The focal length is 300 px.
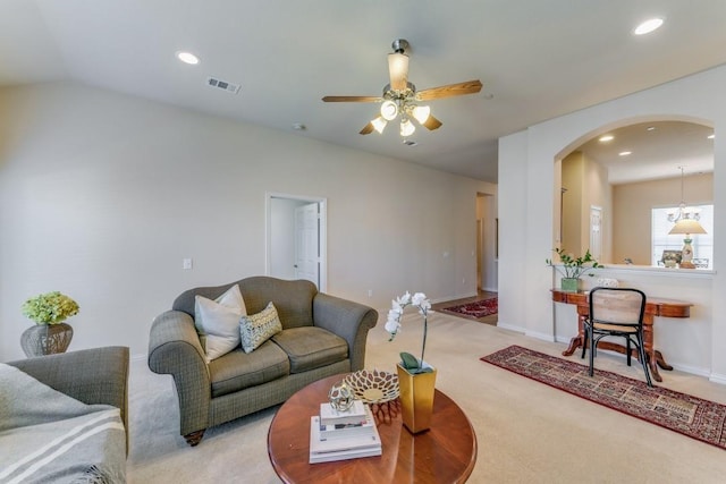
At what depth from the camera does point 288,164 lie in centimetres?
437

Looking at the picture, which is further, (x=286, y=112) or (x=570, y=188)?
(x=570, y=188)

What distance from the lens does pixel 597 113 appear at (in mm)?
3447

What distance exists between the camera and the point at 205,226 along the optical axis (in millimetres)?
3721

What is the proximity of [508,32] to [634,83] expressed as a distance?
175 cm

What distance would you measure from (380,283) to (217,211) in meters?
2.99

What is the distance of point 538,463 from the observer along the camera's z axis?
5.83 feet

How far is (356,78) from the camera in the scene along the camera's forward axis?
288 centimetres

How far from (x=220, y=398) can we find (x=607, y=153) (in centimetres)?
671

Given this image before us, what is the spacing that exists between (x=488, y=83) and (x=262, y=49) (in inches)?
84.2

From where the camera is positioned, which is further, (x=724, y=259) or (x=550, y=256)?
(x=550, y=256)

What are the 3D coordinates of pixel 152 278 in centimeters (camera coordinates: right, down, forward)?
(-240, 41, 340)

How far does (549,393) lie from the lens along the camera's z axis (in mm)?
2561

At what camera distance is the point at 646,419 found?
218 centimetres

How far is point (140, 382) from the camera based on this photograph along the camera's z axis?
2.78 meters

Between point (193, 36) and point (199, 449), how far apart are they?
9.74 feet

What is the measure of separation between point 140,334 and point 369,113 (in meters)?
3.67

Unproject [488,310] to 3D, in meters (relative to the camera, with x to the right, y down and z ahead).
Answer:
(2.37, 1.29, 5.64)

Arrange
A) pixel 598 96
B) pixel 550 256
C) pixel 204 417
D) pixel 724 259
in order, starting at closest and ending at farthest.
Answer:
1. pixel 204 417
2. pixel 724 259
3. pixel 598 96
4. pixel 550 256

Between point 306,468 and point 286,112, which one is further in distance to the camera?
point 286,112

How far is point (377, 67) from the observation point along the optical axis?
8.82 feet

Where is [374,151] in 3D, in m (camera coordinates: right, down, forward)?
(0.21, -1.58, 5.19)

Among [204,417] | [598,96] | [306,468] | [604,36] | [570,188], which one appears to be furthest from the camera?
[570,188]
